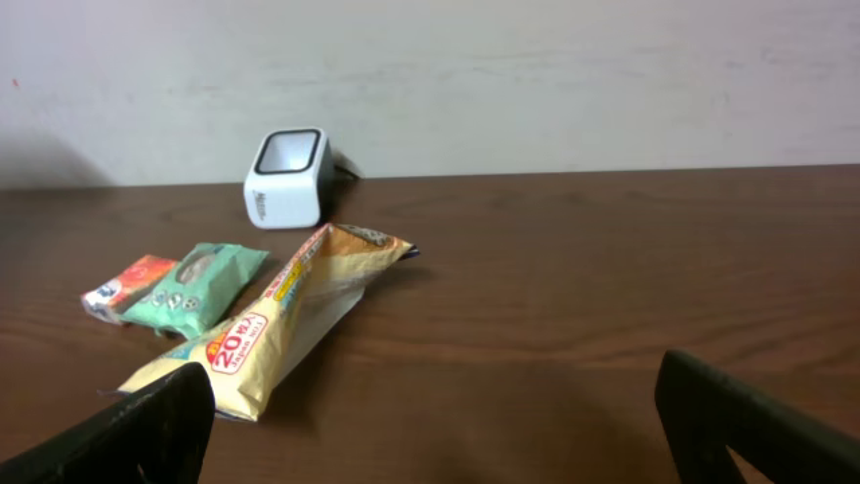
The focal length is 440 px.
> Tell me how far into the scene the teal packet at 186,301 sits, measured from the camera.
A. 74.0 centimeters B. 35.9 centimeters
B
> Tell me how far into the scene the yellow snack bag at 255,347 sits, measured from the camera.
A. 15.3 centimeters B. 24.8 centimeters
B
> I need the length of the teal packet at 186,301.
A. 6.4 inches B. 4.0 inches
B
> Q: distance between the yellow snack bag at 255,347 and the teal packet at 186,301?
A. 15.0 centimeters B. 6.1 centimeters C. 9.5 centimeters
A
